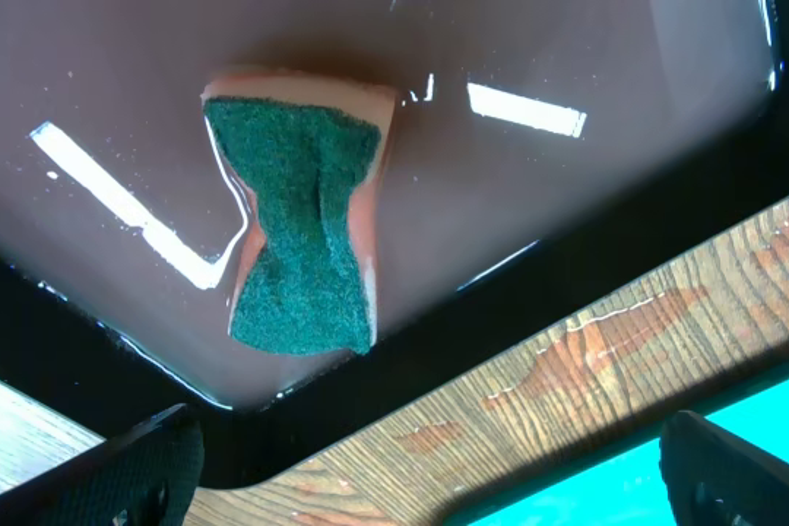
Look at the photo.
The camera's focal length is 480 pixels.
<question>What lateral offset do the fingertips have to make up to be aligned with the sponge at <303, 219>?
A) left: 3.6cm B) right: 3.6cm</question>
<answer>A) left: 3.6cm</answer>
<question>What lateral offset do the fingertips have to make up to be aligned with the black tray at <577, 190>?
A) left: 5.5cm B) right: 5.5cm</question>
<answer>B) right: 5.5cm</answer>
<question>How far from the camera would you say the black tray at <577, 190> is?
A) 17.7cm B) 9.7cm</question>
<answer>A) 17.7cm</answer>
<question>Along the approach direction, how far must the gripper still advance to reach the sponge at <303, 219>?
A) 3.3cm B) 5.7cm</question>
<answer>B) 5.7cm</answer>
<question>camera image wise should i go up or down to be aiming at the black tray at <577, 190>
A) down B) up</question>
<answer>B) up</answer>
